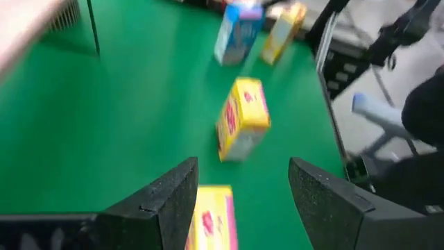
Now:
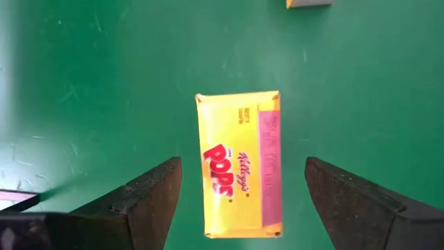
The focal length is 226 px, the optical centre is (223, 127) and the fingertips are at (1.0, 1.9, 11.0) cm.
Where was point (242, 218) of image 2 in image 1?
out of view
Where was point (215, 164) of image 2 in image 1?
[205, 221]
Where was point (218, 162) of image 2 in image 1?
[207, 220]
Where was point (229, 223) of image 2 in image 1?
out of view
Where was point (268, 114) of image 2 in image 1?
[228, 198]
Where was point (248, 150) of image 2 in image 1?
[221, 215]
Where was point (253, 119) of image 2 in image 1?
[223, 199]
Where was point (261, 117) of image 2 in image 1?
[226, 199]
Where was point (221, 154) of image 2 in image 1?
[208, 215]
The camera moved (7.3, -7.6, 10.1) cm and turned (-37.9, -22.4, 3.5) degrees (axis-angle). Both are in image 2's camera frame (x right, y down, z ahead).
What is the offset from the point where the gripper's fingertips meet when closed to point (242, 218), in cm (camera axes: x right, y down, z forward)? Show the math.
Same point in image 1: out of view, so can't triangulate
Depth ≈ 10.6 cm
Right of the camera = (x − centre x) × depth / focal length = (242 − 223) × 10.6 / 226 = 0.9 cm
Down from the camera = (y − centre y) × depth / focal length = (218 − 127) × 10.6 / 226 = 4.3 cm
From the fingertips = (right, down, depth) − fingertips = (0.9, 4.3, 10.6) − (1.0, 1.9, 11.0) = (-0.1, 2.4, -0.4) cm
Would closing now pinch that exact spot? no
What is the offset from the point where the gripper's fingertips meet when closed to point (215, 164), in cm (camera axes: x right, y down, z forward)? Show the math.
Same point in image 1: (205, 221)
Lens distortion: small
Without the rotation = (205, 221) rotated by (37.9, 22.4, -3.5) degrees = (299, 62)
Parallax in y = 62 − 164 = -102 px
Pixels from centre = 62 − 127 = -65 px
Depth = (focal length × move down − pixels from centre × move ahead) / parallax = (226 × (-7.6) − (-65) × 10.1) / (-102) = (-1717.6 − (-656.5)) / (-102) = -1061.1 / (-102) = 10.4 cm
Right of the camera = (x − centre x) × depth / focal length = (215 − 223) × 10.4 / 226 = -0.4 cm
Down from the camera = (y − centre y) × depth / focal length = (164 − 127) × 10.4 / 226 = 1.7 cm
From the fingertips = (right, down, depth) − fingertips = (-0.4, 1.7, 10.4) − (1.0, 1.9, 11.0) = (-1.4, -0.2, -0.6) cm
Would closing now pinch that exact spot? yes
